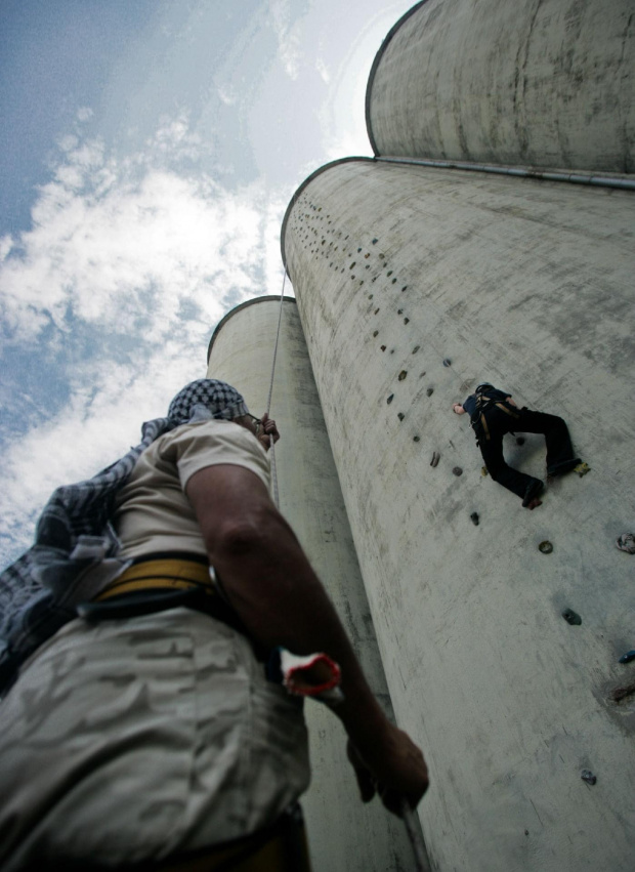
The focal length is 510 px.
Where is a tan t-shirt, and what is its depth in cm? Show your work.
Position in the image: (168, 480)
Endpoints: (119, 555), (240, 426)
Size in the image = √((240 − 119)² + (555 − 426)²) = 177 px
True size ≈ 42.0 cm
Distance from the camera = focal length × true size ÷ size in the image = 510 × 42.0 ÷ 177 = 121.0 cm
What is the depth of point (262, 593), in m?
0.961
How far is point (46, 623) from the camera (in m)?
1.024
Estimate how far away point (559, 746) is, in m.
1.541
